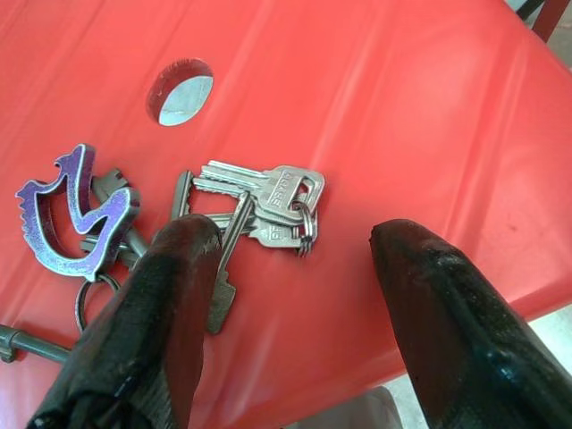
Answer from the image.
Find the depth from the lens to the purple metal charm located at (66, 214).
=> roughly 13.9cm
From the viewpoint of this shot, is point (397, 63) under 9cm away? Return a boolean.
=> false
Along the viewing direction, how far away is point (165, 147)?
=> roughly 14.2cm
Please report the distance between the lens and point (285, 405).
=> roughly 9.9cm
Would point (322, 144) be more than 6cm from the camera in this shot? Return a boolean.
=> true
